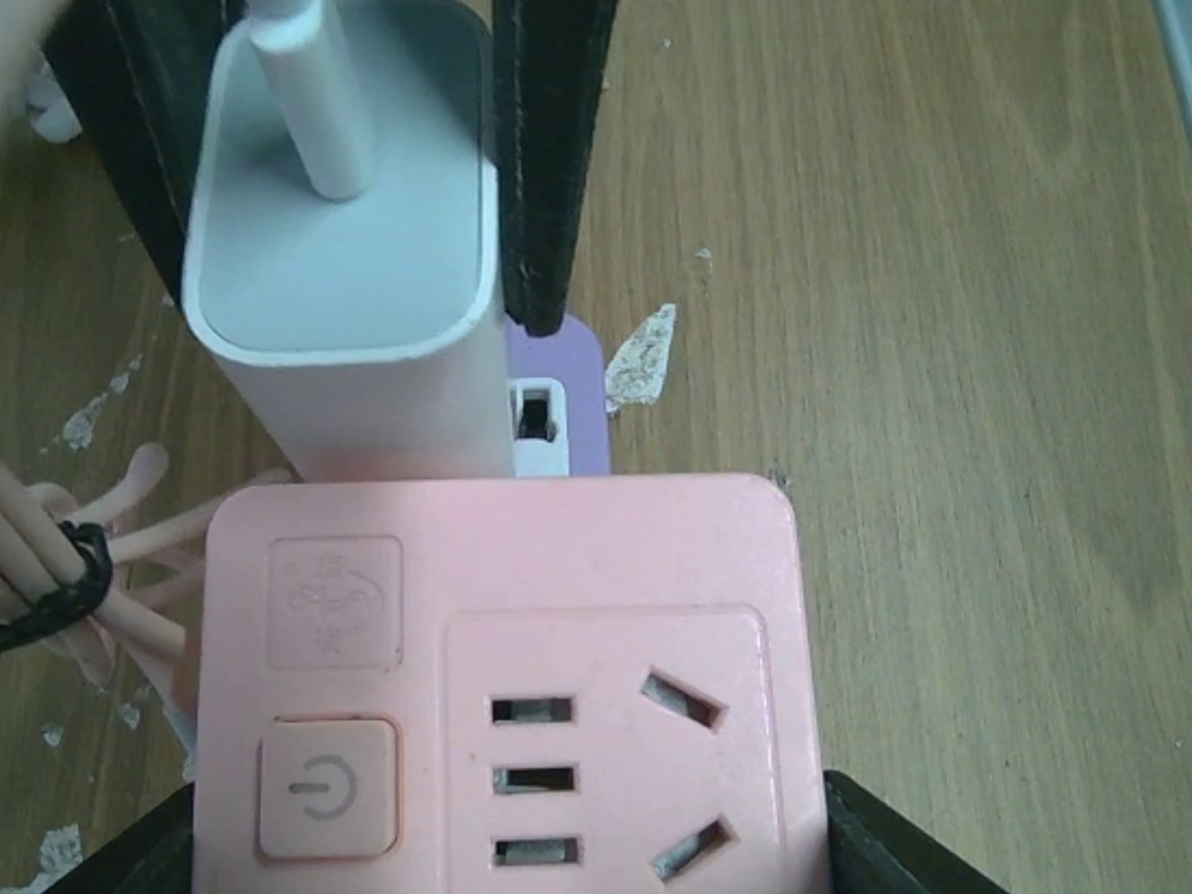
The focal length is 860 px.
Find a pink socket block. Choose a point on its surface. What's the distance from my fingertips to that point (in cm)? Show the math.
Where the fingertips would meet: at (520, 835), depth ≈ 9.5 cm
Pink socket block: at (509, 797), depth ≈ 7.8 cm
Ahead = object depth - fingertip depth = 7.8 - 9.5 = -1.7 cm
Right of the fingertips ≈ -0.1 cm
Down from the fingertips ≈ -1.0 cm
Straight-line distance = sqrt(ahead^2 + right^2 + down^2) = sqrt((-1.7)^2 + (-0.1)^2 + (-1.0)^2) = 2.0 cm
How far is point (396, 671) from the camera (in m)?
0.081
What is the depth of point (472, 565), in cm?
8.3
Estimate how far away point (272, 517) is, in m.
0.084
